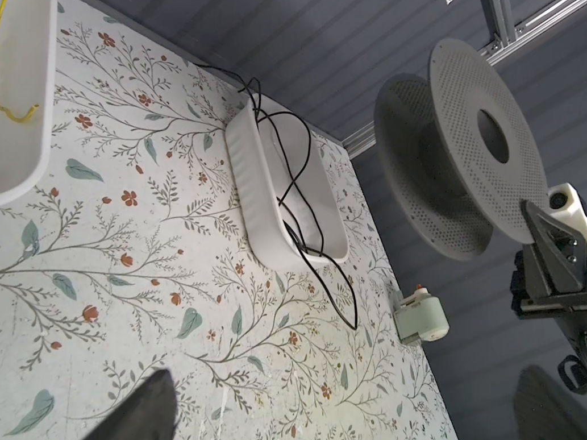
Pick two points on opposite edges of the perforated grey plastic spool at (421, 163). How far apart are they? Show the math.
True size ≈ 17.8 cm
Edges: (385, 83), (465, 260)
Apparent size = √((465 - 385)² + (260 - 83)²) = 194 px
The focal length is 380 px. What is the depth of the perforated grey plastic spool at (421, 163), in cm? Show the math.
Depth = focal length · true size / apparent size = 380 · 17.8 / 194 = 34.9 cm
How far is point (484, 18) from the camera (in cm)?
80.3
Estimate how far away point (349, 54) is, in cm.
75.0
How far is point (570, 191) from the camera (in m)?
0.417
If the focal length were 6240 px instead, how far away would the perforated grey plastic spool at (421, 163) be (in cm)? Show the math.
Depth = focal length · true size / apparent size = 6240 · 17.8 / 194 = 572.5 cm
